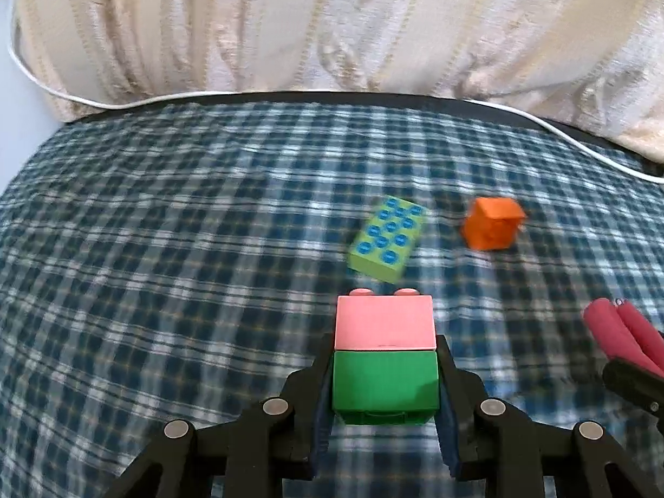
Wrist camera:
<question>Can you estimate how wide the pink block @ column 370, row 323 actually is? (Unit: millimetres) No need to be exact. Return JSON.</question>
<answer>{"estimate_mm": 18}</answer>
<question>Which of the orange cube @ column 493, row 220 or the green block @ column 376, row 386 is the shorter distance from the camera? Return JSON.</question>
<answer>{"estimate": "green block"}</answer>
<question>What's the end-to-end length of the pink block @ column 370, row 323? (Unit: millimetres) No need to be exact. Return JSON.</question>
<answer>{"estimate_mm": 30}</answer>
<question>At what distance from the camera does the plaid cloth @ column 156, row 269 appear? (Unit: millimetres) No need to be exact. Return JSON.</question>
<answer>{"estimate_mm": 184}</answer>
